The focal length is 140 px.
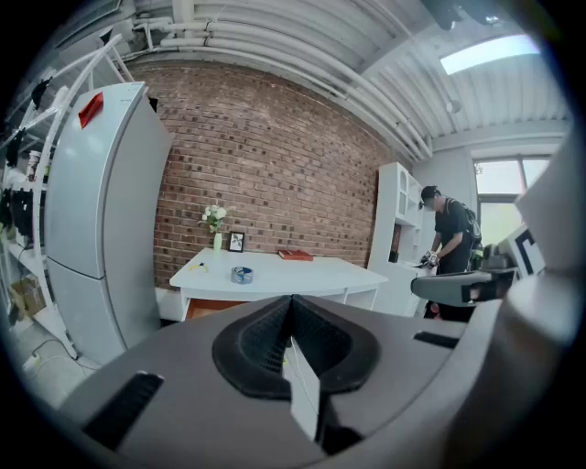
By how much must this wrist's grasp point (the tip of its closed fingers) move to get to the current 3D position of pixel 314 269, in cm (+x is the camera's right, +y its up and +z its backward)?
(13.2, -19.2, -75.2)

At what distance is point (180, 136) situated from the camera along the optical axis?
73.6 centimetres

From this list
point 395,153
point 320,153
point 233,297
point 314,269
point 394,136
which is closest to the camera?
point 233,297

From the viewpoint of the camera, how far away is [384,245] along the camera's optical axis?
141.7 cm

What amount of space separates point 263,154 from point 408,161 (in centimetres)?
276.3

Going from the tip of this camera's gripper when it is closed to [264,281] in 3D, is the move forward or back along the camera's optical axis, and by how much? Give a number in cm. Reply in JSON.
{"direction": "forward", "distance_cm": 45.2}

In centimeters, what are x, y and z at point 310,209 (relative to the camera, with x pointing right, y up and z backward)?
(16.4, 20.3, -123.0)

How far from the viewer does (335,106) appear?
1241 millimetres

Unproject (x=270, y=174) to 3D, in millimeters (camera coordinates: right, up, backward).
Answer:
(-177, 459, -1051)

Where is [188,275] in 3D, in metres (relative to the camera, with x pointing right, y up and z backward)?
(-0.409, -0.171, -0.452)

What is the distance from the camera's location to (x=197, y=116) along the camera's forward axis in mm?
754

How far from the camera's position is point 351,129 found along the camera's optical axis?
53.30 inches

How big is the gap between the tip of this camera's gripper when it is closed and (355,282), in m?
0.731

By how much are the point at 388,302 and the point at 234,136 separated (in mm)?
2176

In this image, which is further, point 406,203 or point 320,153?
point 406,203

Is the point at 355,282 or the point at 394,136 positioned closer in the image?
the point at 355,282

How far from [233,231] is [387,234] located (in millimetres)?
1580

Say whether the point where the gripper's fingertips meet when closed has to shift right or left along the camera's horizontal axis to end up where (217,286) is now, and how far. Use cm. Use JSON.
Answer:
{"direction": "left", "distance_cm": 27.6}

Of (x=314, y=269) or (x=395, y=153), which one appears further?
(x=395, y=153)

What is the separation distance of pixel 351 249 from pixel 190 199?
159.2 centimetres

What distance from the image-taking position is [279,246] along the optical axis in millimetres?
1144

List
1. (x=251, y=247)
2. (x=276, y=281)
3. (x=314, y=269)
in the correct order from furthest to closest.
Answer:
(x=251, y=247)
(x=314, y=269)
(x=276, y=281)

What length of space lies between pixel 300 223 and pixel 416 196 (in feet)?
6.217

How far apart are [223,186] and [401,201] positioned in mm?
1879

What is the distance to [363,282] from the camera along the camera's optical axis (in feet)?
2.358

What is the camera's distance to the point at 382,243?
4.735 feet

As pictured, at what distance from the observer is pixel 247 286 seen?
49.1 centimetres
